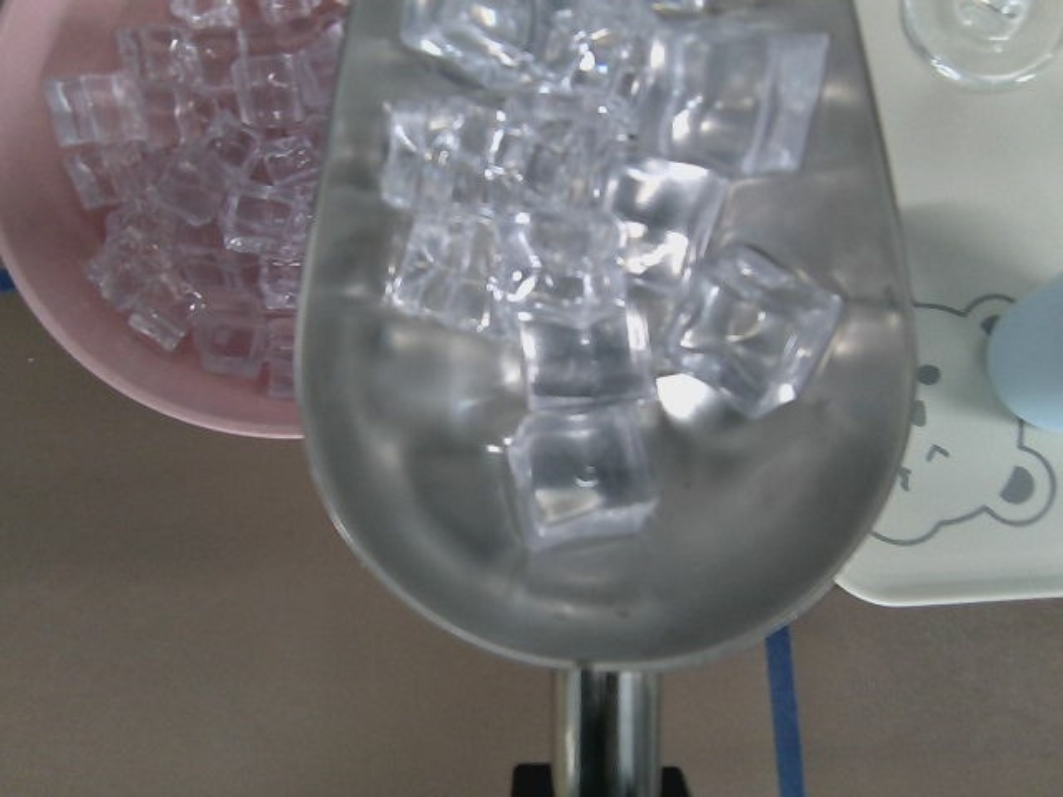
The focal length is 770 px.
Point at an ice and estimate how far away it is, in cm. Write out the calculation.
Pixel: (751, 331)
Opposite edges: (681, 294), (814, 368)
Size in the image = sqrt((814 - 681)^2 + (368 - 294)^2) = 152 px
Actual size ≈ 2.8 cm
Depth = focal length * actual size / size in the image = 770 * 2.8 / 152 = 14.2 cm
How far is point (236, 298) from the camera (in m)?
0.262
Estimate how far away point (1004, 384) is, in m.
0.296
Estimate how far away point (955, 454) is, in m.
0.305
